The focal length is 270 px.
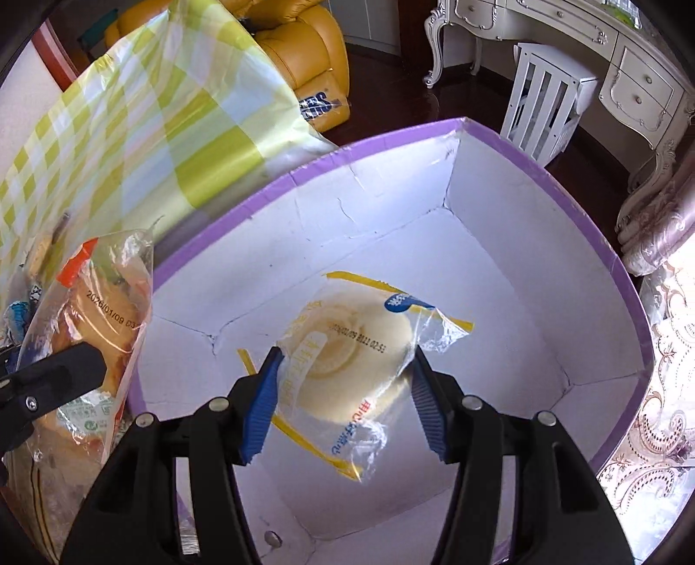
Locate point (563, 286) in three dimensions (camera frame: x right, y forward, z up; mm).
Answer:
(177, 166, 0)

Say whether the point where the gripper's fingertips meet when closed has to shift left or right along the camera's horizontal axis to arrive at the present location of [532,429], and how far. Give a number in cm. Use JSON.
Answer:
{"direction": "right", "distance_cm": 5.4}

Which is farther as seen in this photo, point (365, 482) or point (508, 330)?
point (508, 330)

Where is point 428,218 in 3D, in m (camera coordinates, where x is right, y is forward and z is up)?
(0.086, 0.265, 0.070)

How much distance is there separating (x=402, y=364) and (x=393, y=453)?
0.122 meters

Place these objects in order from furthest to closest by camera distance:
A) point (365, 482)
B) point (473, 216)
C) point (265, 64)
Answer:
1. point (473, 216)
2. point (365, 482)
3. point (265, 64)

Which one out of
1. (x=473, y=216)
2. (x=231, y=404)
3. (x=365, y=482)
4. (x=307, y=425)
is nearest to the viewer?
(x=231, y=404)

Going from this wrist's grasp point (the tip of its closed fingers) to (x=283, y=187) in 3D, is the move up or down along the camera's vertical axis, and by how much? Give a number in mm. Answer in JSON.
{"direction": "up", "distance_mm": 101}

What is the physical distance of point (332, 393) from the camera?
0.318ft

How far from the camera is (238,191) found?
164 mm

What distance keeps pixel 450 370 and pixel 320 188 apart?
177 mm

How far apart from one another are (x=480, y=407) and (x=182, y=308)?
0.696 ft

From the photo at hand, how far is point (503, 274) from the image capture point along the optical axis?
232 millimetres

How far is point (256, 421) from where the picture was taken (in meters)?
0.076

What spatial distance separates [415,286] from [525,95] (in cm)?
94.5

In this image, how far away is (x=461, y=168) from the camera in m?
0.213

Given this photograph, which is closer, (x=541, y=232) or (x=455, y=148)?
(x=541, y=232)

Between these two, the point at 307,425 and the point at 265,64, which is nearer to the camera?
the point at 307,425

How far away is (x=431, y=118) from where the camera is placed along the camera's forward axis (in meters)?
1.002

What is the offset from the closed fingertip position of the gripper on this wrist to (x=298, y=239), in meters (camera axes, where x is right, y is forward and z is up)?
(-0.040, 0.083, 0.074)

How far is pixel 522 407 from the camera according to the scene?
0.182 m

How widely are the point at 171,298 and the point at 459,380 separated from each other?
23.9 centimetres

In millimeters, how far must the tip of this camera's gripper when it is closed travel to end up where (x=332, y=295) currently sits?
33

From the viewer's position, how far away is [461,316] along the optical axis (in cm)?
22.3

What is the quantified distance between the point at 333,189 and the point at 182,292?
0.452ft

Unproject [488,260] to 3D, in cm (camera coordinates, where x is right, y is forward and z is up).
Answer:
(14.1, 23.9, 2.6)

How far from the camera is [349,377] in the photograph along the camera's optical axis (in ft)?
0.323
